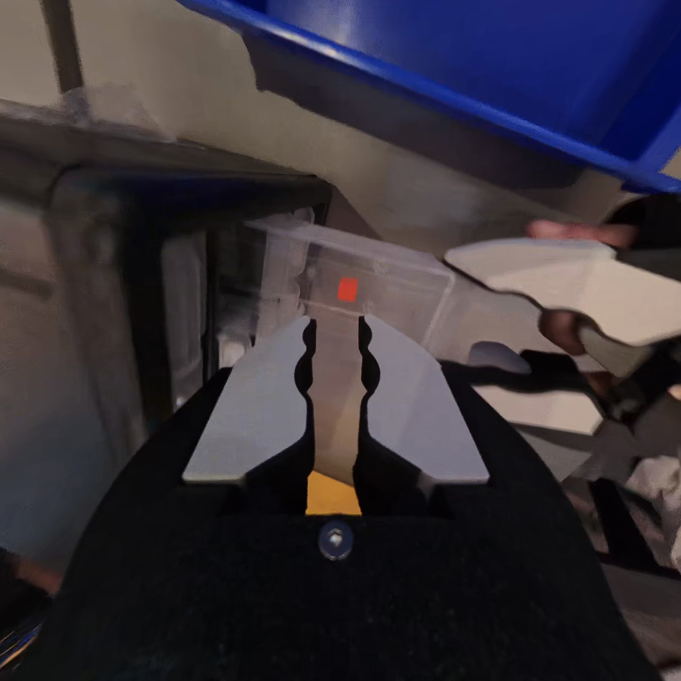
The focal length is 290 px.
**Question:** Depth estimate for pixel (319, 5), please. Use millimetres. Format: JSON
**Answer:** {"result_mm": 189}

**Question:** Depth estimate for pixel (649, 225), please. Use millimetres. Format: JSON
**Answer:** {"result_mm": 106}

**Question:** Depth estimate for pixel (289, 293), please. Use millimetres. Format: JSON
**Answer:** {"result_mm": 167}

